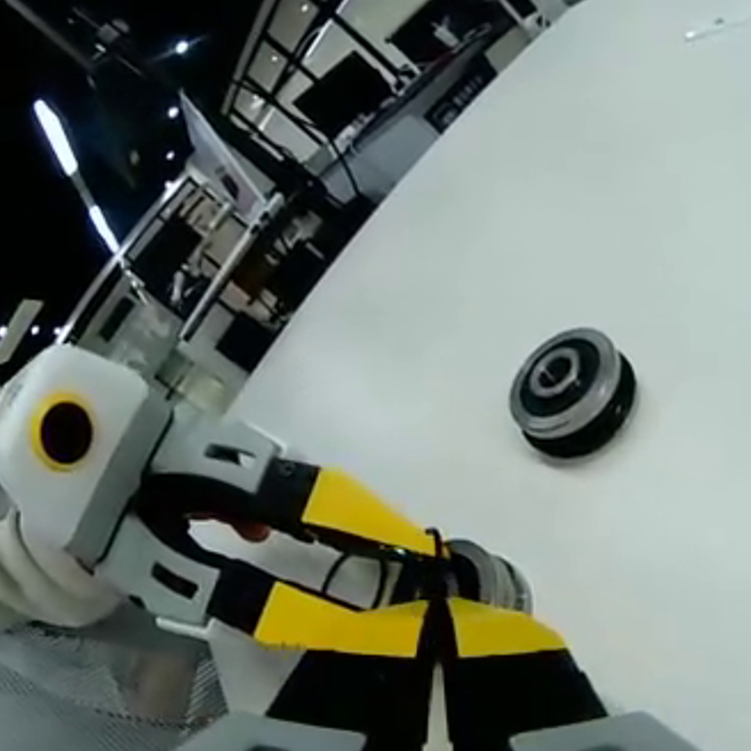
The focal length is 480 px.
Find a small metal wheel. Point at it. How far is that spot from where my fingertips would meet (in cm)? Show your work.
Where the fingertips would meet: pixel (438, 595), depth ≈ 12.5 cm
Small metal wheel: pixel (573, 394), depth ≈ 14.2 cm
Ahead = object depth − fingertip depth = 14.2 − 12.5 = 1.7 cm
Right of the fingertips ≈ 4.1 cm
Down from the fingertips ≈ -5.5 cm
Distance = √(ahead² + right² + down²) = √(1.7² + 4.1² + (-5.5)²) = 7.1 cm
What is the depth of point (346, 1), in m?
3.213
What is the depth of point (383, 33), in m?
3.363
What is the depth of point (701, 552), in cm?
10.0
